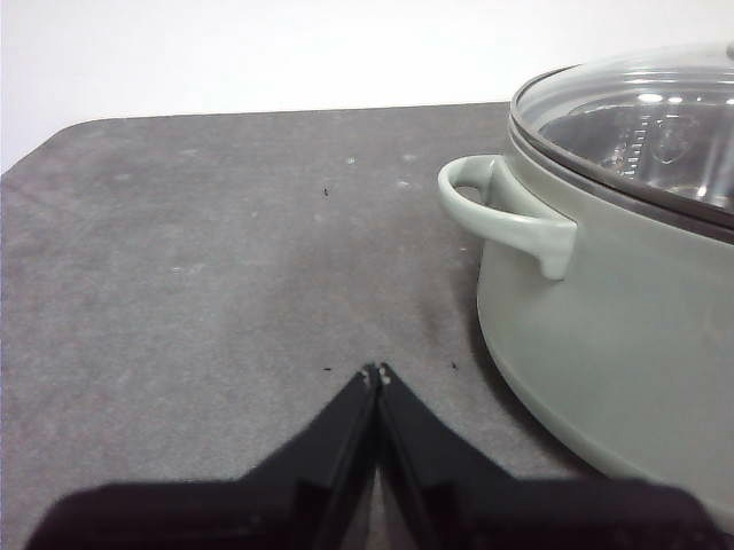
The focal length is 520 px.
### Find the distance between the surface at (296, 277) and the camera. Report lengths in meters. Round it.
0.39 meters

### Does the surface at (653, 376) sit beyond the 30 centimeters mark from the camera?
no

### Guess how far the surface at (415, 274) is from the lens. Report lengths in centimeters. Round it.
39 centimeters

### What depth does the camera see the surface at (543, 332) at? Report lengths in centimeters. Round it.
22 centimeters

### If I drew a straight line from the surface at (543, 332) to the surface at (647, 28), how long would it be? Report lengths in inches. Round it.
28 inches

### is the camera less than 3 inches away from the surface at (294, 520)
yes

